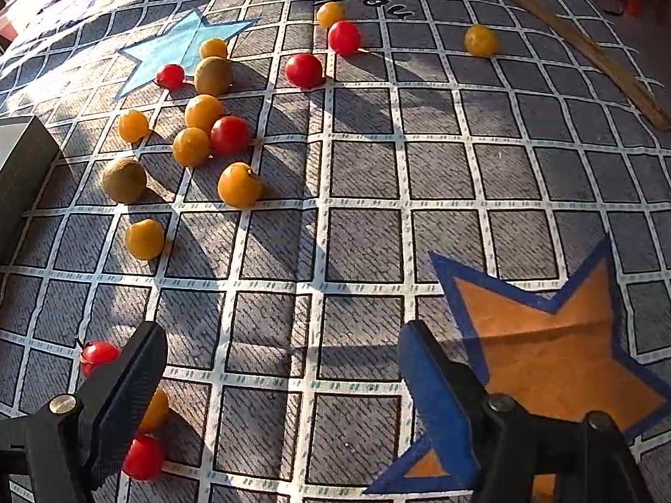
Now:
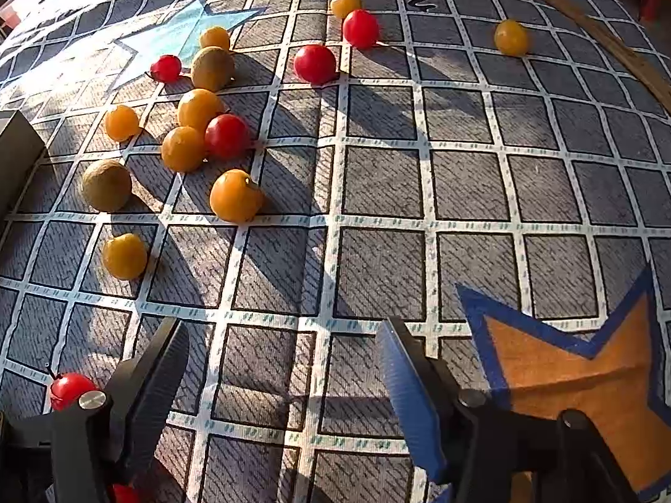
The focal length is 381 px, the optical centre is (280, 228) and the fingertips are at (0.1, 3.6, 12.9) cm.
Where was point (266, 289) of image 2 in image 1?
[268, 260]
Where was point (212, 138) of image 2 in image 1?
[217, 137]
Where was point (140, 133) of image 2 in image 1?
[150, 134]
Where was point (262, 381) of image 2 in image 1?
[268, 337]
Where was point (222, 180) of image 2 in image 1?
[228, 172]
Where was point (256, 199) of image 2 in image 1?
[257, 187]
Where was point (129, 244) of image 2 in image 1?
[149, 228]
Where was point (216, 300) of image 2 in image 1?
[226, 272]
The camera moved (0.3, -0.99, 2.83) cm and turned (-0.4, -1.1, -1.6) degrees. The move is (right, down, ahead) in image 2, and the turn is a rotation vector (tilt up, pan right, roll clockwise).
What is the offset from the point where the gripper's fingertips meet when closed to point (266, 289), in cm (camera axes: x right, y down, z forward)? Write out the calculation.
Match in image 1: (268, 260)
Lens distortion: small
With the camera's turn undone = (268, 260) rotated by (0.4, 1.1, 1.6) degrees = (274, 257)
Parallax in y = 257 - 289 = -32 px
Pixels from centre = 257 - 228 = 29 px
Depth = (focal length * move down - pixels from centre * move ahead) / parallax = (381 * (-0.99) - 29 * 2.83) / (-32) = (-377.19 - 82.07) / (-32) = -459.26 / (-32) = 14.4 cm
Right of the camera = (x - centre x) * depth / focal length = (266 - 280) * 14.4 / 381 = -0.5 cm
Down from the camera = (y - centre y) * depth / focal length = (289 - 228) * 14.4 / 381 = 2.3 cm
Offset = (right, down, depth) - fingertips = (-0.5, 2.3, 14.4) - (0.1, 3.6, 12.9) = (-0.6, -1.3, 1.5) cm
Between the fingers? no
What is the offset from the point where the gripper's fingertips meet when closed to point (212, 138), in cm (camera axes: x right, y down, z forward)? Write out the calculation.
Match in image 1: (217, 137)
Lens distortion: small
With the camera's turn undone = (217, 137) rotated by (0.4, 1.1, 1.6) degrees = (227, 133)
Parallax in x = 227 - 212 = 15 px
Pixels from centre = 227 - 280 = -53 px
Depth = (focal length * move right - pixels from centre * move ahead) / parallax = (381 * 0.3 - (-53) * 2.83) / 15 = (114.3 - (-149.99)) / 15 = 264.29 / 15 = 17.6 cm
Right of the camera: about -3.2 cm
Down from the camera: about -4.3 cm
Offset = (right, down, depth) - fingertips = (-3.2, -4.3, 17.6) - (0.1, 3.6, 12.9) = (-3.3, -7.9, 4.7) cm
Between the fingers? no
